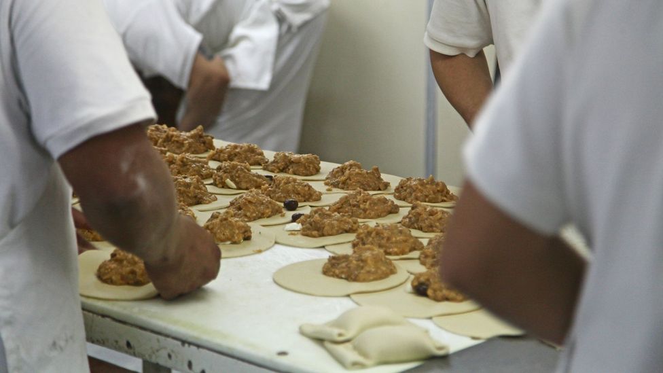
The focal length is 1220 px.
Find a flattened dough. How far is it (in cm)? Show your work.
Location: (329, 285)
Opposite edges: (273, 276), (405, 280)
Apparent size = sqrt((405 - 273)^2 + (280 - 276)^2) = 132 px
Real size: about 17.4 cm
Distance from the camera = focal length * real size / apparent size = 1220 * 17.4 / 132 = 160.8 cm
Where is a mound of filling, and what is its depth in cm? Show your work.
Location: (360, 265)
Opposite edges: (322, 267), (393, 264)
Apparent size = sqrt((393 - 322)^2 + (267 - 264)^2) = 71 px
Real size: about 9.6 cm
Distance from the camera = focal length * real size / apparent size = 1220 * 9.6 / 71 = 165.0 cm
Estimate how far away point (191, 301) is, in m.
1.537
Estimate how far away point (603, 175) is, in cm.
94.5
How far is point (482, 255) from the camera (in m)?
0.971
